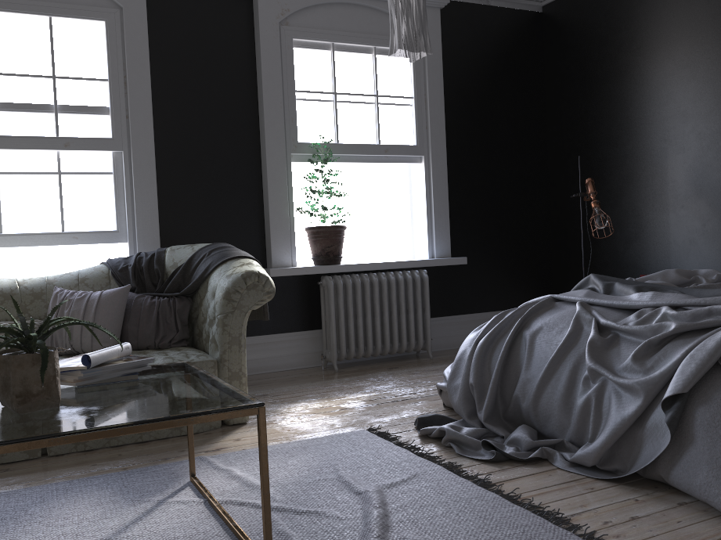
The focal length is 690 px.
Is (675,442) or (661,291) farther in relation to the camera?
(661,291)

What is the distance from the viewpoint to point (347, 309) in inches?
237

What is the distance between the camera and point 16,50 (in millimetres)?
5092

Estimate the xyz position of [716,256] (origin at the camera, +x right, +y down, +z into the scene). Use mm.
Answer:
(2942, -113, 5795)

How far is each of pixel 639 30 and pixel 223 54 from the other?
3.74m

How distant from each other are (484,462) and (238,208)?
3422 millimetres

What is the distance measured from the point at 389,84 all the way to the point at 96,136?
2689 mm

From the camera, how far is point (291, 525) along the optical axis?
2634 millimetres

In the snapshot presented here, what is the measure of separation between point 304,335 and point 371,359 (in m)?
0.71

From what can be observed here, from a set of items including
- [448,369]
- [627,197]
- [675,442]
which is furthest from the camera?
[627,197]

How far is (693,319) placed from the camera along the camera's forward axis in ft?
10.1

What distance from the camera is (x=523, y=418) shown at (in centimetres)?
364

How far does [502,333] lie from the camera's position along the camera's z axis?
13.1ft

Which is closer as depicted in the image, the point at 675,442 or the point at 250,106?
the point at 675,442

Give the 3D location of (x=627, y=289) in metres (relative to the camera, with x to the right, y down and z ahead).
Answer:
(1.48, 0.11, 3.87)

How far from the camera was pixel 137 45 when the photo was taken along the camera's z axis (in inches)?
214

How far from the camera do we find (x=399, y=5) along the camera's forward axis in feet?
9.60

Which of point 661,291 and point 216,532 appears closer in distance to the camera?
point 216,532

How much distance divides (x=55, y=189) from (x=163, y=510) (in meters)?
3.28

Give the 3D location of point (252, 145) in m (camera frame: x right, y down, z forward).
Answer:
(-0.94, -1.08, 6.00)

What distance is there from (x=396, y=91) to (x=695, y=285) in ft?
11.1

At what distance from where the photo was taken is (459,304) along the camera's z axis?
22.9 feet

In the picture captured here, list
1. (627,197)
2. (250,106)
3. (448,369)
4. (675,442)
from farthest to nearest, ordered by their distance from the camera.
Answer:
(627,197) > (250,106) > (448,369) > (675,442)
